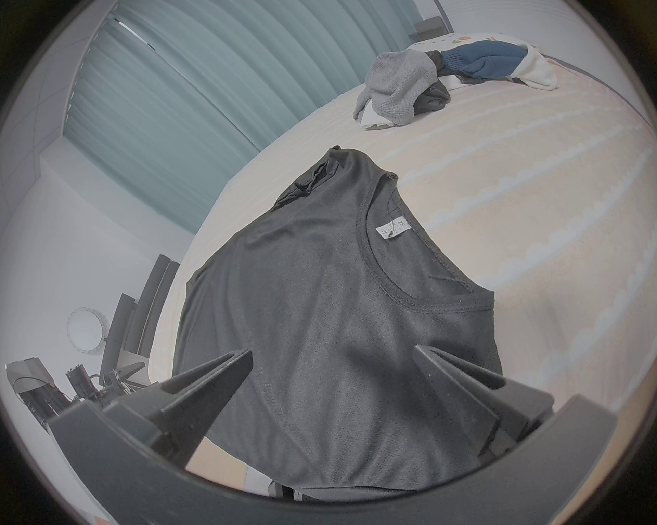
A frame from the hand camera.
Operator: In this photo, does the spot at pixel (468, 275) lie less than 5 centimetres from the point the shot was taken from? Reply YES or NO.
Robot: NO.
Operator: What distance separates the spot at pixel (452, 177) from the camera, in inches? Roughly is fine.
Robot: Around 6 inches.
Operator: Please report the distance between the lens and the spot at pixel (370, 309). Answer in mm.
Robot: Its depth is about 149 millimetres.
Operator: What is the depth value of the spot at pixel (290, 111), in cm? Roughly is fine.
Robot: Around 109 centimetres.
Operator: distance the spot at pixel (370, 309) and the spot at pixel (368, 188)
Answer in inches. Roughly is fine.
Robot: My estimate is 6 inches.
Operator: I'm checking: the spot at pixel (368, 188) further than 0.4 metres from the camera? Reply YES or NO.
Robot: NO.
